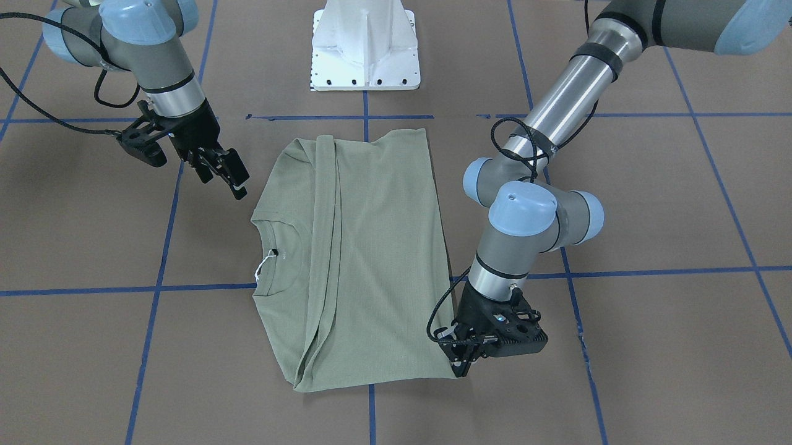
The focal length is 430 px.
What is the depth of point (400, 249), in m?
0.853
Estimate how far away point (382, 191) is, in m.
0.897
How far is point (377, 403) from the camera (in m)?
0.743
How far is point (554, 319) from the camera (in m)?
0.817
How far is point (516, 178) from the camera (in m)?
0.655
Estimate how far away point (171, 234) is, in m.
0.855
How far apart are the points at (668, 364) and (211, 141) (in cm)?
88.8
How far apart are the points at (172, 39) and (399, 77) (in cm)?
57.1
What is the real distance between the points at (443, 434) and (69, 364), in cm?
66.4
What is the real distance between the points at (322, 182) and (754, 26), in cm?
73.4
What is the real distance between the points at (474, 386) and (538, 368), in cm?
12.5
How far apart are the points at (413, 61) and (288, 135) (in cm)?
36.3
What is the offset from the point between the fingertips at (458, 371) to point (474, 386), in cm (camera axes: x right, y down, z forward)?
3.6, 4.6, 5.4
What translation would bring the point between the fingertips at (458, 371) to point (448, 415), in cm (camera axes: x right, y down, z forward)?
-1.1, 8.9, 3.4
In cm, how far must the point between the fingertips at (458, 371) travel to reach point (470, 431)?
11.8
